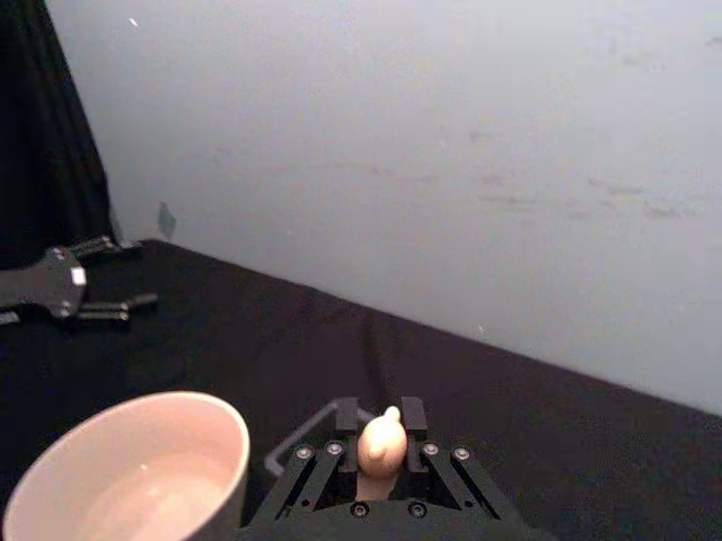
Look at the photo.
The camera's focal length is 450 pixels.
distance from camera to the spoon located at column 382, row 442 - 0.140 metres.
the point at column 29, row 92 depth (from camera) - 0.819 metres.
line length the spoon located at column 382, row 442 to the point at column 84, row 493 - 0.255 metres.
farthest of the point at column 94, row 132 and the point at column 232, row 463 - The point at column 94, row 132.
